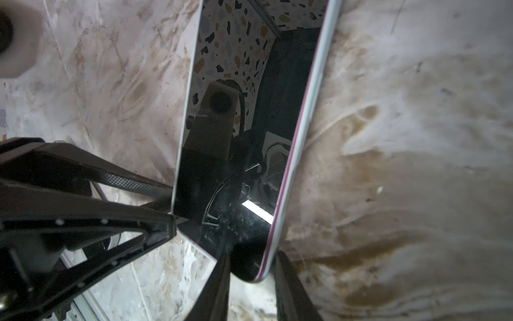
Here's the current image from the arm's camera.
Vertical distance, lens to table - 4 inches
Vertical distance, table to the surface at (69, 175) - 2 inches
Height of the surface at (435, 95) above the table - 0 inches
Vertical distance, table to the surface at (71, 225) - 2 inches
